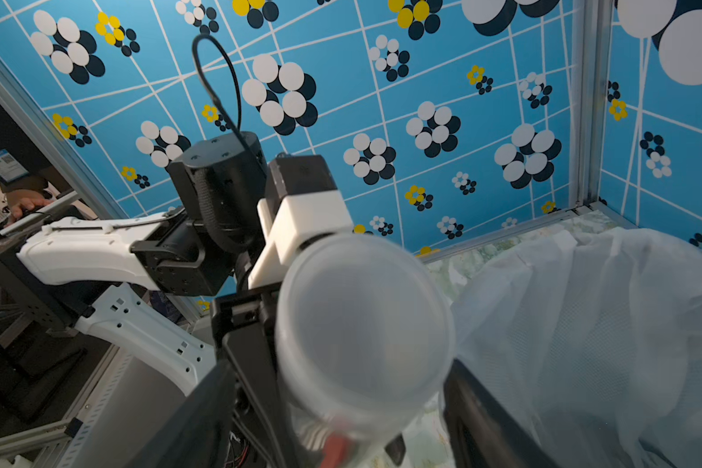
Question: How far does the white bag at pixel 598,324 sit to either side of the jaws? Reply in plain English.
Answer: Estimate: 254 mm right.

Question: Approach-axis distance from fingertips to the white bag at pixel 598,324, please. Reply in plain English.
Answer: Close to 149 mm.

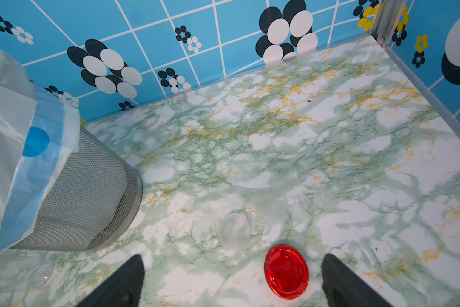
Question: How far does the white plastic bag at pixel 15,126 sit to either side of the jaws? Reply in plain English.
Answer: Estimate: 219 mm left.

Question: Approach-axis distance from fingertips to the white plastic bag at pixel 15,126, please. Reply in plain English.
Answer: Close to 118 mm.

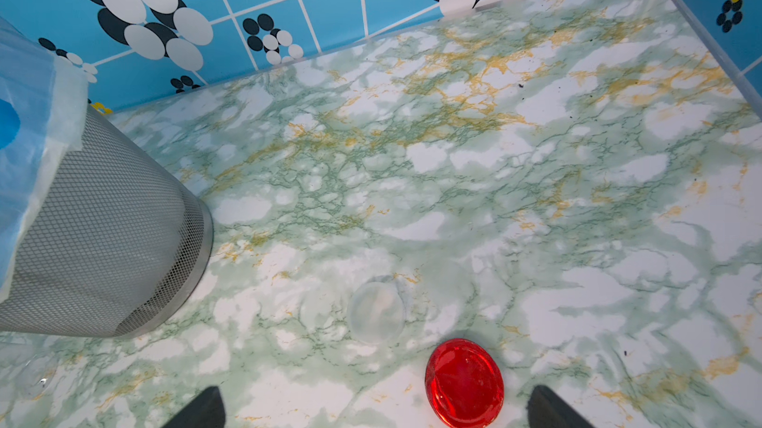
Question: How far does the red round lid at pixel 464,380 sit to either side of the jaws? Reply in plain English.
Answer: Estimate: 77 mm right.

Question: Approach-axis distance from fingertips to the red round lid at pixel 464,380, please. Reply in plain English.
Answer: Close to 115 mm.

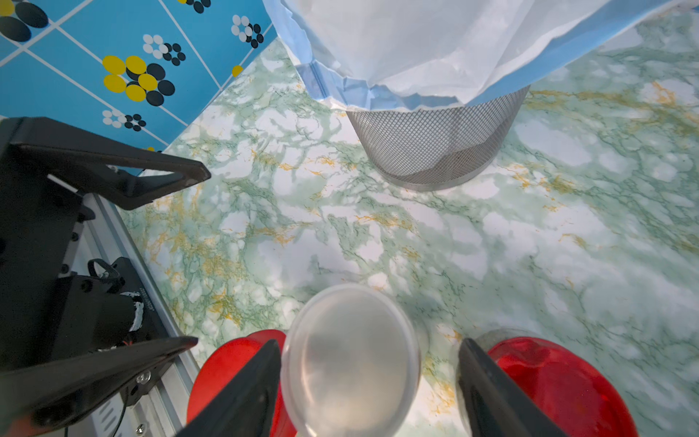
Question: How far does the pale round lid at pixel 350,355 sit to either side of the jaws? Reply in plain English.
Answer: Estimate: 6 mm left.

